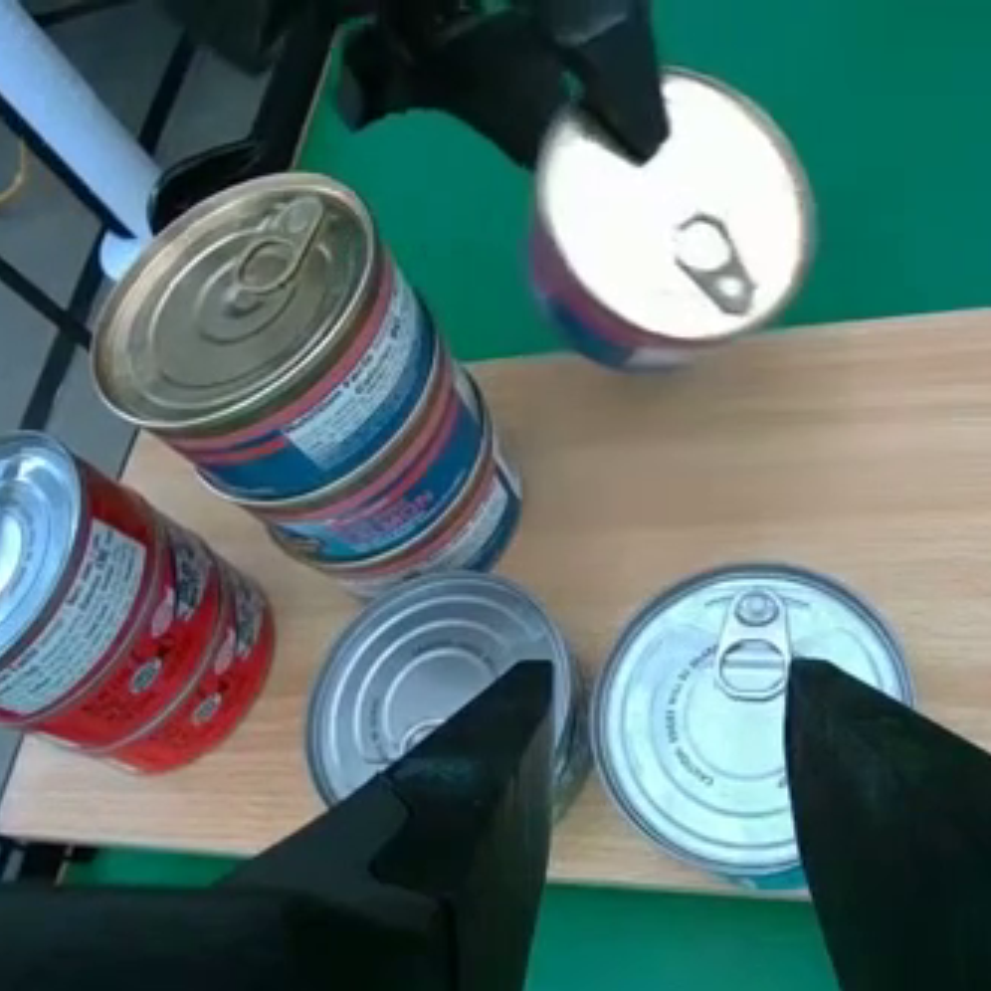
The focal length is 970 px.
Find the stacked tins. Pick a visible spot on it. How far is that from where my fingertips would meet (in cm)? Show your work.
Where the fingertips would meet: pixel (668, 716), depth ≈ 11.0 cm
Stacked tins: pixel (308, 371), depth ≈ 24.0 cm
Ahead = object depth − fingertip depth = 24.0 − 11.0 = 13.0 cm
Right of the fingertips ≈ -7.7 cm
Down from the fingertips ≈ -6.3 cm
Total distance = √(ahead² + right² + down²) = √(13.0² + (-7.7)² + (-6.3)²) = 16.4 cm
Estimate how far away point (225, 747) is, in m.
0.337
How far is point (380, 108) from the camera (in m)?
0.338
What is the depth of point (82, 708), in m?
0.291
